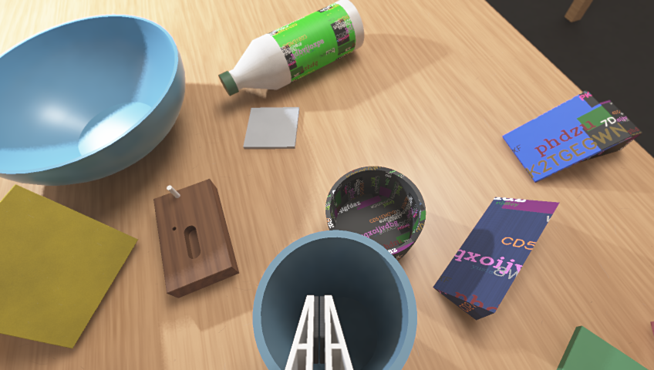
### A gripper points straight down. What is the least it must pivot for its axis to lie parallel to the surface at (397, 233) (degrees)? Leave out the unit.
90

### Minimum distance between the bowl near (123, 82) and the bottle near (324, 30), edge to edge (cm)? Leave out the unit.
4.0

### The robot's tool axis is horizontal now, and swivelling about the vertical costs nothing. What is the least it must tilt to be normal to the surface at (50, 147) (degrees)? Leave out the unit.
52

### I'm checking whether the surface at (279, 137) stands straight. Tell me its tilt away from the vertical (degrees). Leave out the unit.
90

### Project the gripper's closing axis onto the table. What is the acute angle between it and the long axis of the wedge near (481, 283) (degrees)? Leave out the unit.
49

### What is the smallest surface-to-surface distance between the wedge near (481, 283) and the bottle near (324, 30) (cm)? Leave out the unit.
27.8

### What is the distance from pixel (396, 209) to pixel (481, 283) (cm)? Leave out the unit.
10.9

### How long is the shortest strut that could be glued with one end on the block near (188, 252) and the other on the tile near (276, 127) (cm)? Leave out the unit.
6.3

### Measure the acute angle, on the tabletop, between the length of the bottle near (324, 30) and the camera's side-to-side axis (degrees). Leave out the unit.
33

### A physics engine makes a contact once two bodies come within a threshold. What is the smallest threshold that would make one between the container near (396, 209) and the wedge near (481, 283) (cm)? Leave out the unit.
3.9

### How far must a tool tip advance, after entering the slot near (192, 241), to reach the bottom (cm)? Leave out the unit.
1.1

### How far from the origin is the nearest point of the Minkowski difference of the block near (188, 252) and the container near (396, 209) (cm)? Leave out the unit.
10.2

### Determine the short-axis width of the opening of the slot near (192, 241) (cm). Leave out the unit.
1.3

